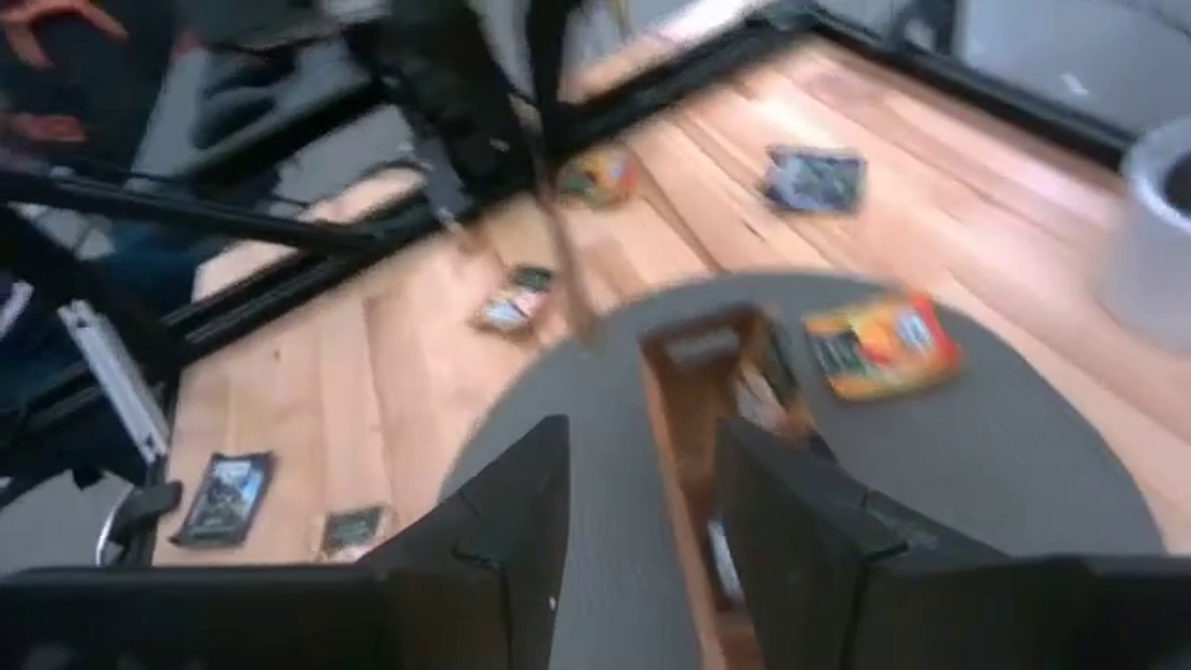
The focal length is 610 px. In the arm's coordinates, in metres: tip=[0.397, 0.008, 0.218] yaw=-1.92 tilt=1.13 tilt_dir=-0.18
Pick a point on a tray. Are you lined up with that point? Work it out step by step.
Tray: pixel (691, 380)
Where the gripper would land if it went straight down: below the image
Error right in the image: about -0.018 m
Error up in the image: about 0.169 m
Image right, in the arm's axes = (cos(yaw), sin(yaw)) = (cos(-1.92), sin(-1.92)) = (-0.342, -0.940)
Image up, in the arm's axes = (-sin(yaw), cos(yaw)) = (0.940, -0.342)
Move = error right * image right + error up * image up = -0.018 * (-0.342, -0.940) + 0.169 * (0.940, -0.342) = (0.165, -0.041) m
New position = tip + move = (0.397, 0.008) + (0.165, -0.041) = (0.562, -0.033) m
Distance to move = sqrt(0.165^2 + (-0.041)^2) = 0.170 m
Lined up (within 0.02 m)? 0.170 >= 0.02, so no
